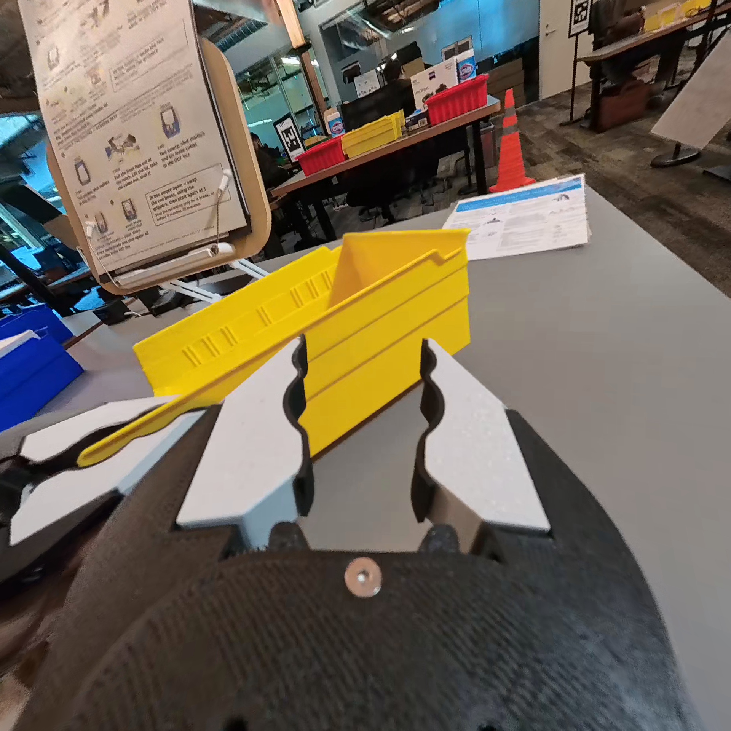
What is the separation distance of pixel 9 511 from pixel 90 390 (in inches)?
20.30

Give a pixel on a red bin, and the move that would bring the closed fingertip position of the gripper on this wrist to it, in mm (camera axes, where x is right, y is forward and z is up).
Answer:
(458, 102), offset (429, 1255, 1191)

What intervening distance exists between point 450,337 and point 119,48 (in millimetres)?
534

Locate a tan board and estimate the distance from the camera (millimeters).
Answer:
(253, 178), 370 millimeters

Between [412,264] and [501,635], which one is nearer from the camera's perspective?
[501,635]

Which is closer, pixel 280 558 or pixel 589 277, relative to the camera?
pixel 280 558

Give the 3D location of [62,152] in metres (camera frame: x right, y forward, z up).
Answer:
(-0.430, 0.435, 0.302)

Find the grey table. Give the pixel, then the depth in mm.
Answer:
(573, 356), 259 mm

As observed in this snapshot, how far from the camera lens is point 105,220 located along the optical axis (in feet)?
1.445

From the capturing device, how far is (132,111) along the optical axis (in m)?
0.384

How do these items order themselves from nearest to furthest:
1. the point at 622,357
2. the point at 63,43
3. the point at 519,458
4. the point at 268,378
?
the point at 519,458 < the point at 268,378 < the point at 622,357 < the point at 63,43

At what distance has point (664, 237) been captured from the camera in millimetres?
1515

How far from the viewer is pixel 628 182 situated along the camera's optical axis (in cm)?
210.3

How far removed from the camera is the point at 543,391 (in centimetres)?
24.3

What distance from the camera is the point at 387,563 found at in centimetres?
5.2

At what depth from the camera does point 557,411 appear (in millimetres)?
226

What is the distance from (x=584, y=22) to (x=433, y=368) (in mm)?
5386

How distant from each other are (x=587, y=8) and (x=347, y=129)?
125.90 inches

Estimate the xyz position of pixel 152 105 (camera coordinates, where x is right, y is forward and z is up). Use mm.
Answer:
(-258, 372, 315)

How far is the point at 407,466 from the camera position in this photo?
233 millimetres
